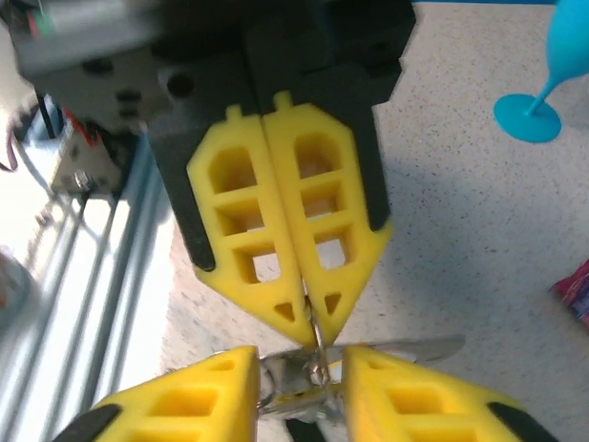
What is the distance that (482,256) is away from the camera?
13.24 inches

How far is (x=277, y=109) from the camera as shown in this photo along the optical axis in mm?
86

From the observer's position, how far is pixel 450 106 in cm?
43.0

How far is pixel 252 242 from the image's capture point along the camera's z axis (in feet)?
0.30

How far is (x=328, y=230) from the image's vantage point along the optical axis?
0.304 feet

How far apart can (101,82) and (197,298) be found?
24.5 cm

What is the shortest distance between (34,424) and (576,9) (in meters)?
0.52

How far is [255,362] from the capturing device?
8.6cm

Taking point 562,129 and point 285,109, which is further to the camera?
point 562,129

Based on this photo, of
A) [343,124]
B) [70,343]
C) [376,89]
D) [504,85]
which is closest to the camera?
[343,124]

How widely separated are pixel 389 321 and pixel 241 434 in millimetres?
255

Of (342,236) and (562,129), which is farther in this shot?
(562,129)

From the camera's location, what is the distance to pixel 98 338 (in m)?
0.30

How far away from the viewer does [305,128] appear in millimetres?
87

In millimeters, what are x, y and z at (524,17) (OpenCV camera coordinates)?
(322, -284, 520)

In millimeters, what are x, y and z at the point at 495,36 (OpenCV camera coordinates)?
(270, -247, 498)

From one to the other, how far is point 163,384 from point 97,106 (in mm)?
73

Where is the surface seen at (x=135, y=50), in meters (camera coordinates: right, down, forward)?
(-0.036, -0.038, 0.083)

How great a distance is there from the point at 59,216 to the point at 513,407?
0.39m

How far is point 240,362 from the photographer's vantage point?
8.0 cm

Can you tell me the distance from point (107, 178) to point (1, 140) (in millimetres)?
147

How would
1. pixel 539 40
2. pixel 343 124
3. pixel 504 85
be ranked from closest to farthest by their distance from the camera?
pixel 343 124, pixel 504 85, pixel 539 40

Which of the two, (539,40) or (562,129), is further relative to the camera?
(539,40)
